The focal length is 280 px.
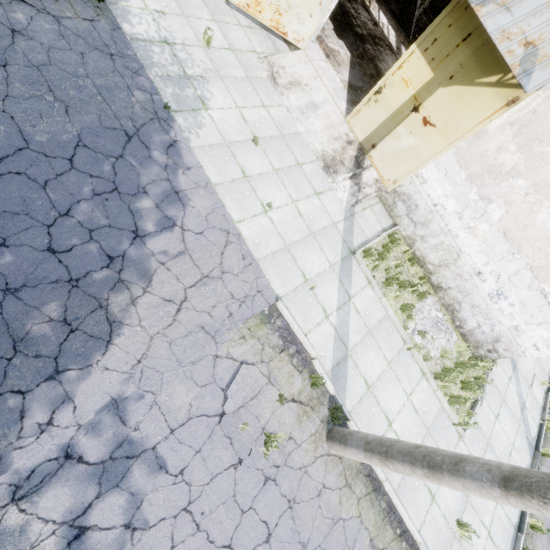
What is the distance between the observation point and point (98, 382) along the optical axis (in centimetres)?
413

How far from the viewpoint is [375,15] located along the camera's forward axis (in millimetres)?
14000

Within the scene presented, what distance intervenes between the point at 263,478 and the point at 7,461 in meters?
3.67

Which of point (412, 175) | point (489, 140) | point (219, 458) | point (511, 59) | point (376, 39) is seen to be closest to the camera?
point (219, 458)

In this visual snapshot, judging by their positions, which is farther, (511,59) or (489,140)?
(489,140)

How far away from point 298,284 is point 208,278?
2203 millimetres

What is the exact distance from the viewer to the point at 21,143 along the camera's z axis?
182 inches

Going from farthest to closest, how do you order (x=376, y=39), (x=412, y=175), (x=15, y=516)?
(x=376, y=39) > (x=412, y=175) > (x=15, y=516)

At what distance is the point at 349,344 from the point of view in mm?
6809

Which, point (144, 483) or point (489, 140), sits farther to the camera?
point (489, 140)

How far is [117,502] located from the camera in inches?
150

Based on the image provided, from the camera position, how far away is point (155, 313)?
4836 mm

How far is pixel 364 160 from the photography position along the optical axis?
918 centimetres

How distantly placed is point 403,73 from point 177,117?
246 inches

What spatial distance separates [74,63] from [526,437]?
649 inches

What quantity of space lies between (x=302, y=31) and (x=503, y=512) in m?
15.5

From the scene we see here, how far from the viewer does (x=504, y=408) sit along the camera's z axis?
929 centimetres

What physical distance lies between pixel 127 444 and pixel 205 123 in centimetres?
681

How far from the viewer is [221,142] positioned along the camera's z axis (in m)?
6.82

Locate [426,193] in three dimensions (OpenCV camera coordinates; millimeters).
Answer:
(4628, -2478, 8391)

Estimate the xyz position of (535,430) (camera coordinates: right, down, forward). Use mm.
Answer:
(9358, 5566, 9867)

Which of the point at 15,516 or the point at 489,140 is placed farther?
the point at 489,140

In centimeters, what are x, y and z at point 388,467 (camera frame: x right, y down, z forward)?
(182, 311, 443)
